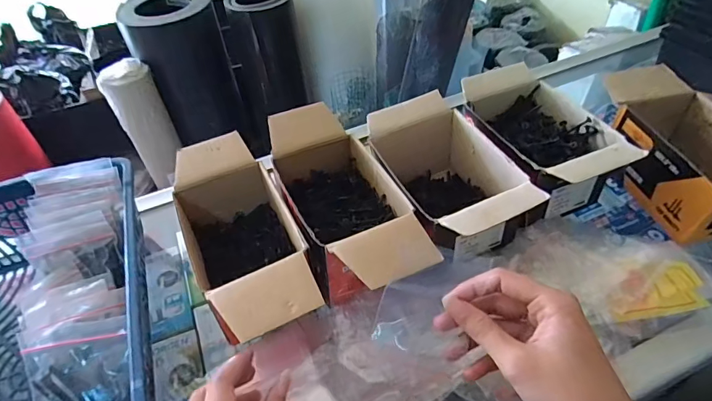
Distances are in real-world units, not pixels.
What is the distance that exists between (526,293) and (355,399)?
0.472 feet

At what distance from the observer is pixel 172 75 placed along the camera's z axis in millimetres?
1195

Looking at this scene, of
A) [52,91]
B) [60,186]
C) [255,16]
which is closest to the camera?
[60,186]

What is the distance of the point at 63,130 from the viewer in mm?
1469

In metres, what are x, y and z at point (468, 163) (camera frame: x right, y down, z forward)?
(0.111, -0.036, 0.434)

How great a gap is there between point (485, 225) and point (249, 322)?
7.00 inches

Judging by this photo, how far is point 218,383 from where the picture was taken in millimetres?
250

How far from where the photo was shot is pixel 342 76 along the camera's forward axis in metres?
1.014

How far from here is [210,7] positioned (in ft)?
3.763

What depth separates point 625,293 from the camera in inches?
13.26

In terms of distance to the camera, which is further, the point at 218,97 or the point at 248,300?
the point at 218,97

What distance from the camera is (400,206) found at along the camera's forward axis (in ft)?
1.206

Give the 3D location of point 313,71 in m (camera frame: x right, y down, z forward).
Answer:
(-0.125, -0.383, 1.299)

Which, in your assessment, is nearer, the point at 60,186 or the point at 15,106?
the point at 60,186

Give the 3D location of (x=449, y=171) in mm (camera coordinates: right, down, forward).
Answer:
(101, -31, 471)

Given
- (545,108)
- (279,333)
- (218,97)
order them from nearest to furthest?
(279,333)
(545,108)
(218,97)

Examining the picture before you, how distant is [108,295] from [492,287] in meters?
0.287

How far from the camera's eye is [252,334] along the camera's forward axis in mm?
284

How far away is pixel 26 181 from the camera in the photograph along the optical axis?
0.405m

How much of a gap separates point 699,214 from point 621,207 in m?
0.143

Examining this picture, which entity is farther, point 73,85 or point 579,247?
point 73,85

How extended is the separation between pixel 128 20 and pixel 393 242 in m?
1.093

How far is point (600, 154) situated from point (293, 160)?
273 millimetres
